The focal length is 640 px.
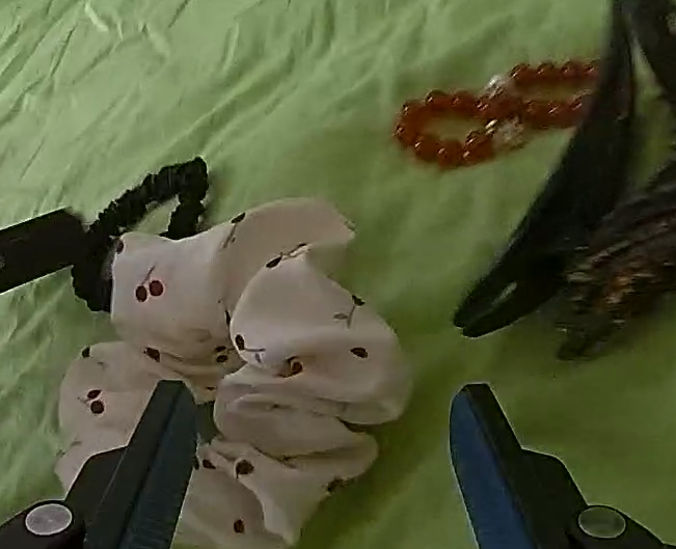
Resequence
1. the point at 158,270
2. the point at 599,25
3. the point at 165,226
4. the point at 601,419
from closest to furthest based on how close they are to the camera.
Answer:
the point at 601,419 → the point at 158,270 → the point at 599,25 → the point at 165,226

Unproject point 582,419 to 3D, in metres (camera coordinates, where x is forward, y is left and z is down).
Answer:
(0.124, -0.051, 0.031)

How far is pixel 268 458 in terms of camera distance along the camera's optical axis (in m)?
0.126

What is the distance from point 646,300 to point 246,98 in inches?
6.39

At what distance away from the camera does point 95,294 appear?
20.6 centimetres

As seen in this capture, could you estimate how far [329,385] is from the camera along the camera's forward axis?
12.2 cm

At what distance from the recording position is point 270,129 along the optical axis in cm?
21.4

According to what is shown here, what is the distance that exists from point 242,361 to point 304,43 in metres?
0.143

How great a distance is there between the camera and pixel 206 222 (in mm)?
204

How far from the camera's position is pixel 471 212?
0.165m

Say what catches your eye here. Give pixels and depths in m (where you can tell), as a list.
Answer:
- orange bead bracelet (489, 124)
- white cherry-print scrunchie (261, 357): 0.124 m

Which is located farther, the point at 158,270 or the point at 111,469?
the point at 158,270

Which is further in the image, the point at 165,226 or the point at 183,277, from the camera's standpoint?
the point at 165,226

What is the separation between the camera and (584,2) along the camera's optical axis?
181 mm

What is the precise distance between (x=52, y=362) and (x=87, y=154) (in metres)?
0.103

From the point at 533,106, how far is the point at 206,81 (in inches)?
5.46

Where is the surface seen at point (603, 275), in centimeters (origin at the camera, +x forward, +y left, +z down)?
(11.9, -5.2, 0.1)

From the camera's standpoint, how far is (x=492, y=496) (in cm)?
9.1
